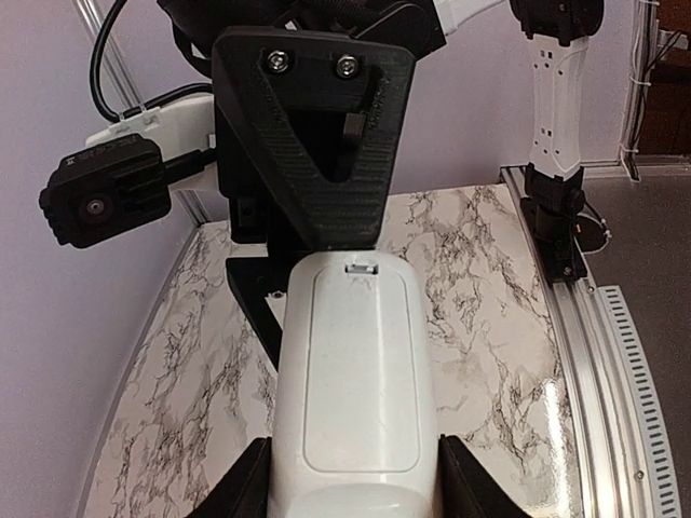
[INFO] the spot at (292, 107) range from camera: 4.0 inches.
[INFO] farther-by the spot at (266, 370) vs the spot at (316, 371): 16.8 inches.
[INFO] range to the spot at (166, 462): 17.2 inches.
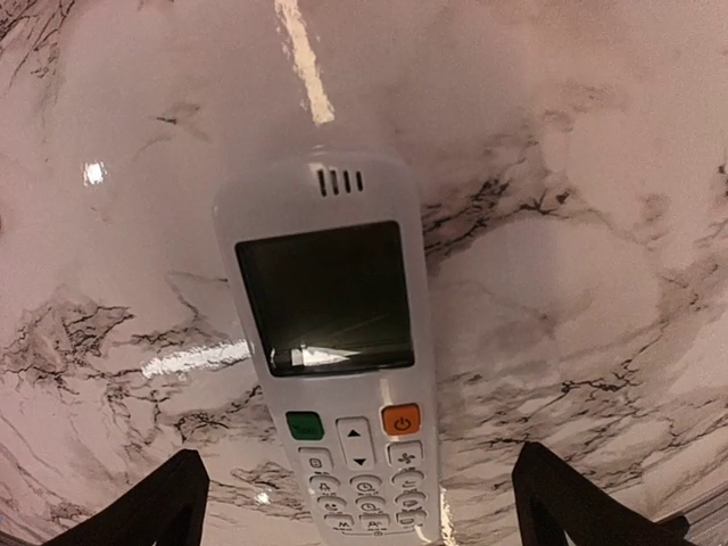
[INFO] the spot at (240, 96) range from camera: 3.6 inches.
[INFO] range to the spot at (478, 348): 4.5 inches.
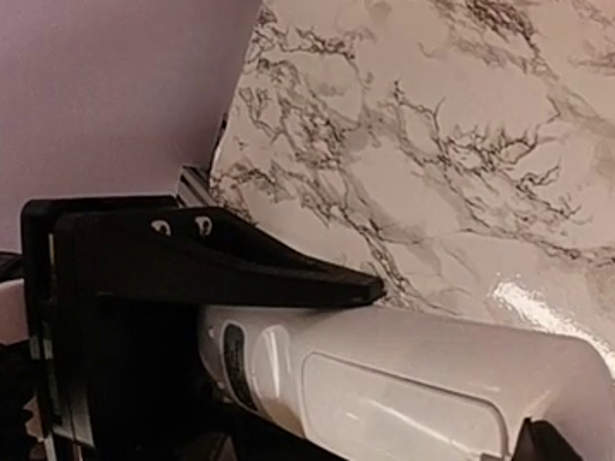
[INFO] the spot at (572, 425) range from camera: 3.8 inches.
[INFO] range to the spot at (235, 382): 7.0 inches.
